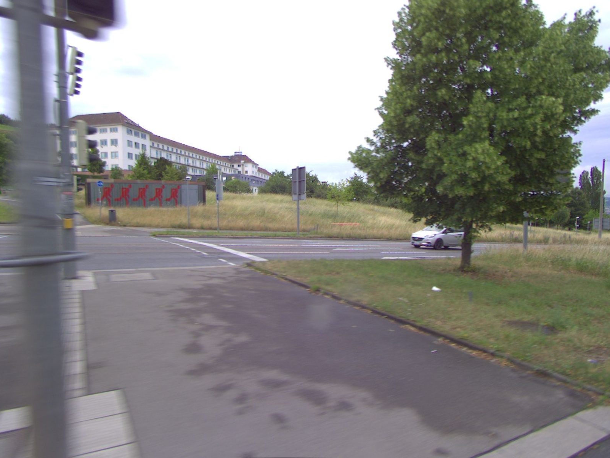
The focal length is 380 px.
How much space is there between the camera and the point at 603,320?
5872 mm

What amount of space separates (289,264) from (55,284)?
4951mm

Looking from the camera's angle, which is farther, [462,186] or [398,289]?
[462,186]

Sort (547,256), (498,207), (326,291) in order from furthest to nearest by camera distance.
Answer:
(547,256)
(498,207)
(326,291)

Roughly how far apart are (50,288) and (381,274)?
6407 mm

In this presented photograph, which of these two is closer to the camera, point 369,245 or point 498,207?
point 498,207

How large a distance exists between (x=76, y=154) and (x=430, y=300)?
7097 mm

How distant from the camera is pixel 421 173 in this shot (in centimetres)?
1015

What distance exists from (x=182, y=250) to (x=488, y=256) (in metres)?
10.9

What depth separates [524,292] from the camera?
25.1ft

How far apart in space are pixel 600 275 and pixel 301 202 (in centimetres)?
3746

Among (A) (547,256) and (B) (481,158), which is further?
(A) (547,256)

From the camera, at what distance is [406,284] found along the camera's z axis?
7.60 meters

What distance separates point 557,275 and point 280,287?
792 cm

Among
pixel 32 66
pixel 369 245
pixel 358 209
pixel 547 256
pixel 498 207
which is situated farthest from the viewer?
pixel 358 209

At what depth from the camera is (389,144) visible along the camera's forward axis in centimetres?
1076

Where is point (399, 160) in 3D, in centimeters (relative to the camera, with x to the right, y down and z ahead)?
(259, -180, 1046)

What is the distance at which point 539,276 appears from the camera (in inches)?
395

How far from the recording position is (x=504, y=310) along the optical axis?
6220 mm

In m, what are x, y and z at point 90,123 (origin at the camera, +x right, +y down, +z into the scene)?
(-4.23, -1.99, 7.21)

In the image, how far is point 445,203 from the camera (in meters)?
11.4

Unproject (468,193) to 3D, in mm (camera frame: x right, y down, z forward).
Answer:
(3918, -813, 9232)

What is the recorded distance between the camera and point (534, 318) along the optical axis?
5826 mm
